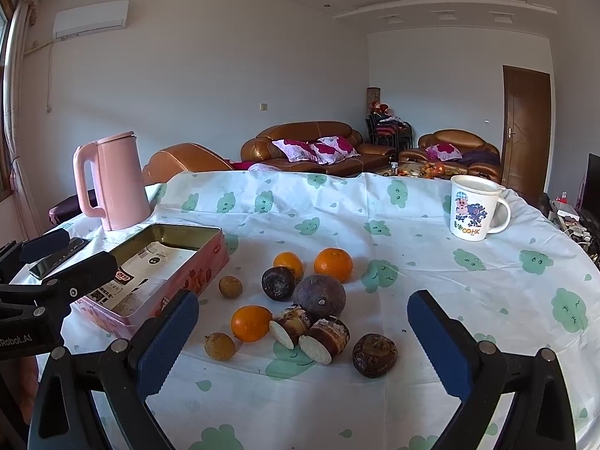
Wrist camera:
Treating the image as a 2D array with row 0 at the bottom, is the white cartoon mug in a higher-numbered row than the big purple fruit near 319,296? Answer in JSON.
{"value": "yes"}
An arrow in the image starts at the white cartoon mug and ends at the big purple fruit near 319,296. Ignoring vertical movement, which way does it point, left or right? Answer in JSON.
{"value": "left"}
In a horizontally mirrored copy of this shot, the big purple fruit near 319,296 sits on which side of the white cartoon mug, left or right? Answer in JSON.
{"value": "right"}
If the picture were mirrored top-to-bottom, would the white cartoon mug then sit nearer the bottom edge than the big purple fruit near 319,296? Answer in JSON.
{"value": "yes"}
